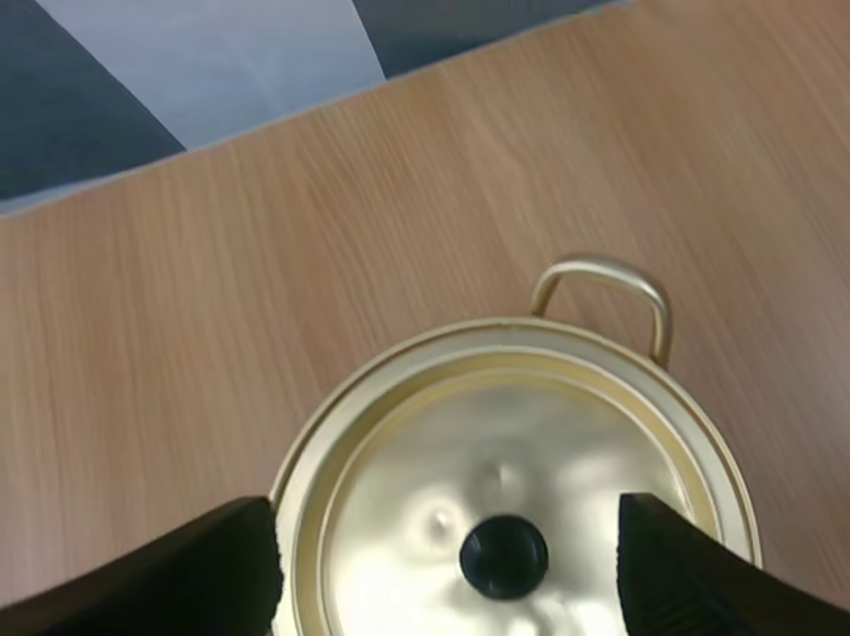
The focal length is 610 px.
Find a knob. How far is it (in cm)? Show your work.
Location: (502, 558)
Endpoints: (475, 527), (536, 588)
Size in pixels = √((536 - 475)² + (588 - 527)²) = 86 px
True size ≈ 2.6 cm
Depth = focal length · true size / size in pixels = 610 · 2.6 / 86 = 18.4 cm
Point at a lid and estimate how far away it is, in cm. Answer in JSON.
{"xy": [472, 461], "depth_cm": 22.1}
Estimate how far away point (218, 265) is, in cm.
33.6
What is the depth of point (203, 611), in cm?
9.2
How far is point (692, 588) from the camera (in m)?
0.080
